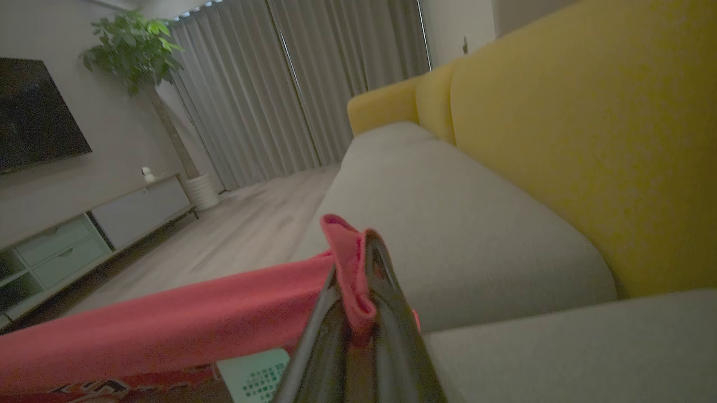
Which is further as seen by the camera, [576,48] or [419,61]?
[419,61]

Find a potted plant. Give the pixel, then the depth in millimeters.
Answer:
(134,51), 2309 millimeters

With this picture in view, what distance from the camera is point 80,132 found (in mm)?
2013

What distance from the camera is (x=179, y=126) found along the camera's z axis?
3152mm

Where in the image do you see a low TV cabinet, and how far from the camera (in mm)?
[112, 223], 1888 mm

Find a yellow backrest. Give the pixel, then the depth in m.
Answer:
(560, 140), 0.483 m

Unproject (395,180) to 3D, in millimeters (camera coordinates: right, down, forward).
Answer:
(109, -129, 824)

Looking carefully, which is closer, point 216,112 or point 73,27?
point 73,27

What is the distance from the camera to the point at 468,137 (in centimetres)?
106.9

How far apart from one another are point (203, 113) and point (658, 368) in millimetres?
4121

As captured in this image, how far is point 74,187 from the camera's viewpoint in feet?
6.457

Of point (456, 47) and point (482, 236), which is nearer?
point (482, 236)

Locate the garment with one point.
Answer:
(196,324)

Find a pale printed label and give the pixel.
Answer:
[254, 372]

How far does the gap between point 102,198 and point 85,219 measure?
0.523 m

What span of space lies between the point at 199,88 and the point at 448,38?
2.870 meters

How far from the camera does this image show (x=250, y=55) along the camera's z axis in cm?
308.3

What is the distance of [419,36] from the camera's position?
2.906 metres

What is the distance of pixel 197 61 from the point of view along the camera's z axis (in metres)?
3.138

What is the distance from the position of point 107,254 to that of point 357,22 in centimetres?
309.3

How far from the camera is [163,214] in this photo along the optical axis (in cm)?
235.2

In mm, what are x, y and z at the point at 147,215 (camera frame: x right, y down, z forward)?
(-1712, -69, 2187)
